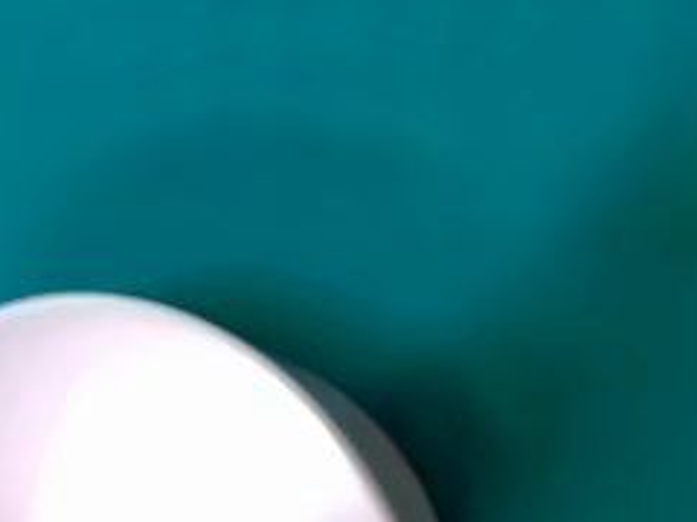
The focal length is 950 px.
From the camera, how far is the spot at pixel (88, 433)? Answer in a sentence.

The spot at pixel (88, 433) is at a depth of 7.5 inches.

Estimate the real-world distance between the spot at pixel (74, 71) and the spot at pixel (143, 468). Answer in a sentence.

Measured in 3D, the distance from the spot at pixel (74, 71) to the spot at pixel (143, 468) is 3.5 inches.

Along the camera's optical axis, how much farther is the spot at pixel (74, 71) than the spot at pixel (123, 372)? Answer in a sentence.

Depth-wise, the spot at pixel (74, 71) exceeds the spot at pixel (123, 372) by 1.2 inches.

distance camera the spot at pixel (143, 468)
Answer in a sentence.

The spot at pixel (143, 468) lies at roughly 7.4 inches from the camera.

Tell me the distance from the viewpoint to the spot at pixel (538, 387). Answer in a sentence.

From the look of it, the spot at pixel (538, 387) is 6.8 inches from the camera.

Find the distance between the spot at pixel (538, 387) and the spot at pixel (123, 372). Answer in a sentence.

In the real scene, the spot at pixel (538, 387) and the spot at pixel (123, 372) are separated by 3.2 inches, point to point.

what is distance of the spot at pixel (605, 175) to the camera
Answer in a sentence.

The distance between the lens and the spot at pixel (605, 175) is 6.7 inches.

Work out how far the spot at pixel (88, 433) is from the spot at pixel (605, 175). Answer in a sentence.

In the real scene, the spot at pixel (88, 433) and the spot at pixel (605, 175) are separated by 4.4 inches, point to point.

